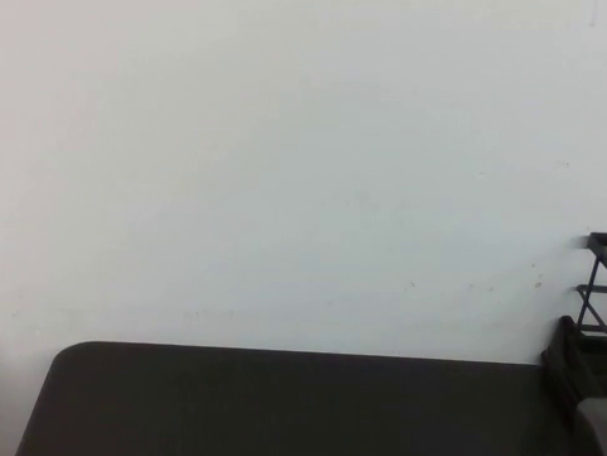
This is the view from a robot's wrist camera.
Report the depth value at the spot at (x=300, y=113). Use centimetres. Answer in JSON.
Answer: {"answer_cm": 61.4}
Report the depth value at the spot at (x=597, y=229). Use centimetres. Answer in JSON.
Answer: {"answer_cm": 67.7}
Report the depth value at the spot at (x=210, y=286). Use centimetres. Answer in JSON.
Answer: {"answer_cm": 68.1}
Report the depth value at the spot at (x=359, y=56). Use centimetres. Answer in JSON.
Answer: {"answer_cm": 59.6}
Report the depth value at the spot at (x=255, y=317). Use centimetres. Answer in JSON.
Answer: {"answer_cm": 69.9}
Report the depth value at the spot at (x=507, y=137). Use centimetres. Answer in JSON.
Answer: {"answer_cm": 63.3}
